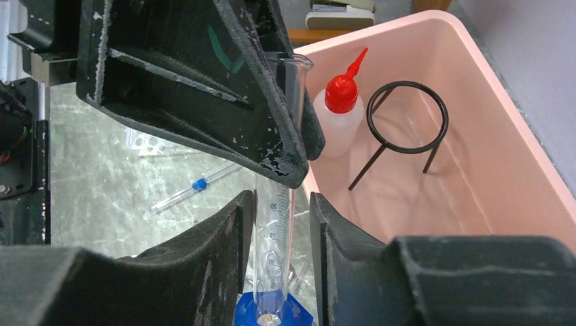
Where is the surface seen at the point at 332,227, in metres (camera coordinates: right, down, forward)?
(0.012, 0.021, 0.094)

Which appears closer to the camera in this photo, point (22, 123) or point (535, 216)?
point (535, 216)

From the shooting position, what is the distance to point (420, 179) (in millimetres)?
403

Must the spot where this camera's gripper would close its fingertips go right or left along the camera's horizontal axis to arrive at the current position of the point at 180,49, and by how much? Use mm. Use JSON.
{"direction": "left", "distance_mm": 34}

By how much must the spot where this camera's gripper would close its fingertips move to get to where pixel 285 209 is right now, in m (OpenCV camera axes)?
(0.002, 0.005, -0.005)

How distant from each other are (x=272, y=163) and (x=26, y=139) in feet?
1.69

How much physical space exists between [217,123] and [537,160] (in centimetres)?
28.7

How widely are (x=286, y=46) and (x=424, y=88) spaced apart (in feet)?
0.77

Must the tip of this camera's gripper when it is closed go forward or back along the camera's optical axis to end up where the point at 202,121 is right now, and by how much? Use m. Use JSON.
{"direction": "back", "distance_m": 0.035}

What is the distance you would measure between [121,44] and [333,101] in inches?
8.90

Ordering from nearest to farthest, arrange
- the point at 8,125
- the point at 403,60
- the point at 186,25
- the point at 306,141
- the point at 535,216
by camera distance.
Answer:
the point at 186,25 → the point at 306,141 → the point at 535,216 → the point at 403,60 → the point at 8,125

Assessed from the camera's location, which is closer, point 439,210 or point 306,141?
point 306,141

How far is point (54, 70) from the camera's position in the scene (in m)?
0.09

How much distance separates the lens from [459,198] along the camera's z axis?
377mm

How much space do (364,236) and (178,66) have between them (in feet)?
0.28

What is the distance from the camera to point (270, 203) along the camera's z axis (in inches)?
5.62

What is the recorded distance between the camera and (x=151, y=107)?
0.11 m

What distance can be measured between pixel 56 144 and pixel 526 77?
707 mm

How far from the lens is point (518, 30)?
41.1 centimetres

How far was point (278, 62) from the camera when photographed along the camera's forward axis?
0.12m

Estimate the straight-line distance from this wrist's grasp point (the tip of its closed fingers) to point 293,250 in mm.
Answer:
256

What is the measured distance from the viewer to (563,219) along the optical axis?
0.25 m

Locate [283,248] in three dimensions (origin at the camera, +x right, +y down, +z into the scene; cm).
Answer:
(-0.5, 4.5, 15.2)

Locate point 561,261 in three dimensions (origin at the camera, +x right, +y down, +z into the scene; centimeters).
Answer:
(3.0, 1.1, 3.3)

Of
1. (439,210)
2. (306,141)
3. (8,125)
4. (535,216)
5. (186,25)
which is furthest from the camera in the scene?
(8,125)

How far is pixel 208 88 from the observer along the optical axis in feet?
0.34

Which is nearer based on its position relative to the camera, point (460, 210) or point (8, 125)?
point (460, 210)
